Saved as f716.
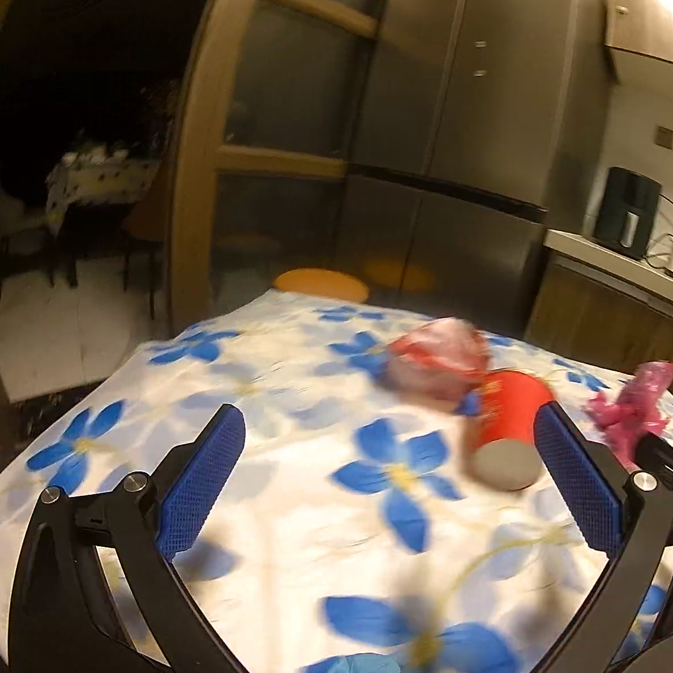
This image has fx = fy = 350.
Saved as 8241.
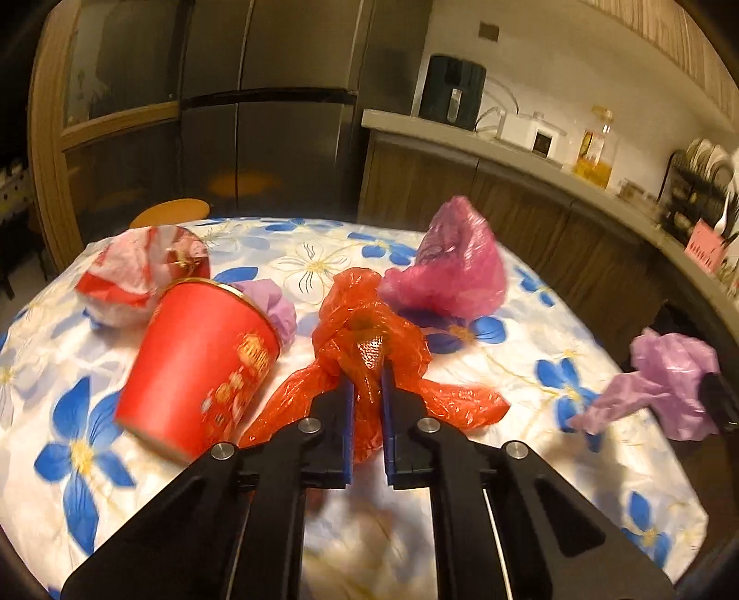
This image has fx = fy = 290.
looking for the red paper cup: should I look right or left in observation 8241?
left

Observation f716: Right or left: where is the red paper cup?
right

